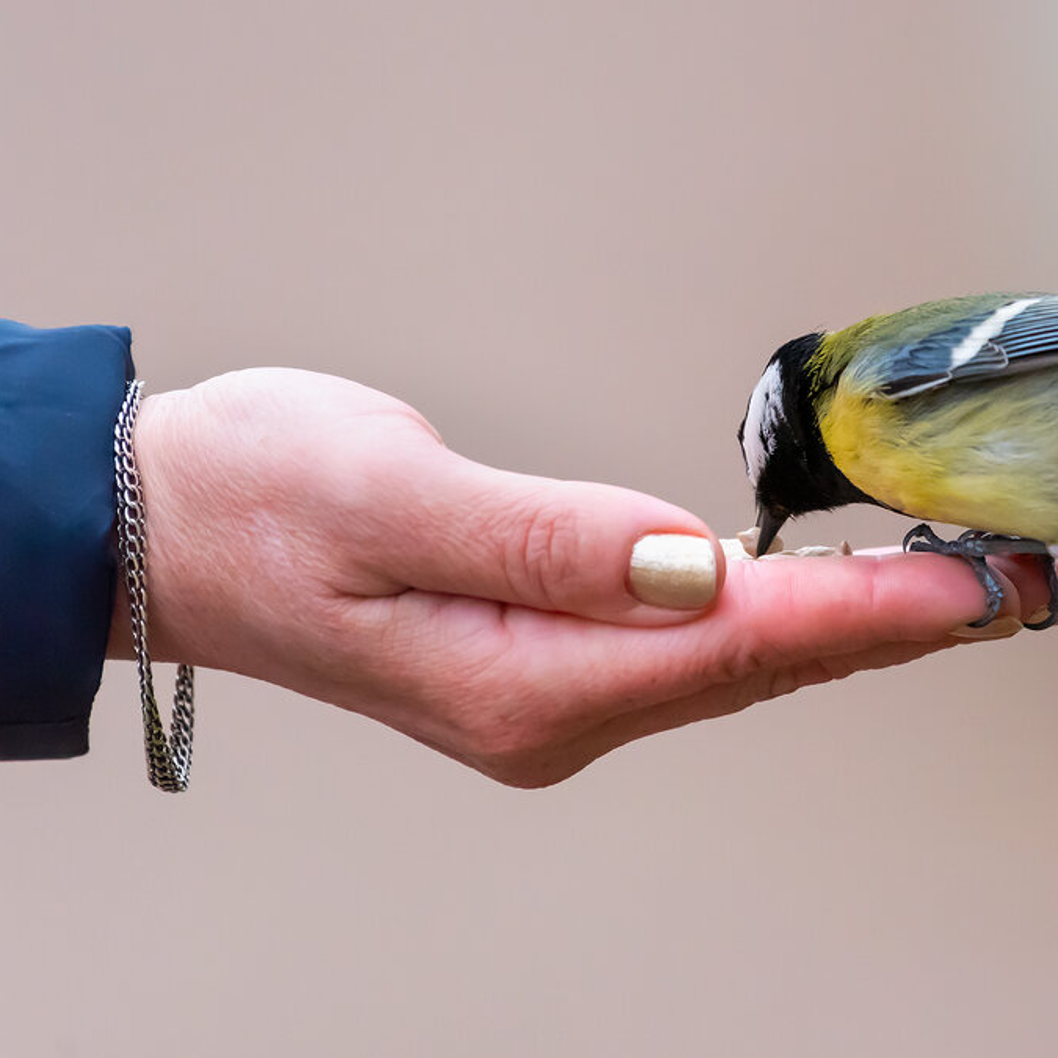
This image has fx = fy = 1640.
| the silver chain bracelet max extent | 7 cm |
